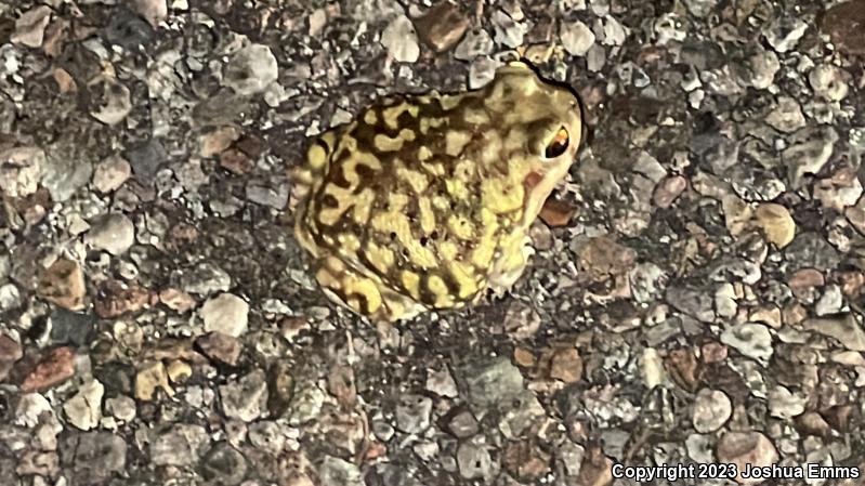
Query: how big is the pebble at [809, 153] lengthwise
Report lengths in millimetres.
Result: approx. 14 millimetres
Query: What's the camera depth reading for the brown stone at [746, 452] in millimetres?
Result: approx. 371 millimetres
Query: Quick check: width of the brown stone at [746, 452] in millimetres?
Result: approx. 11 millimetres
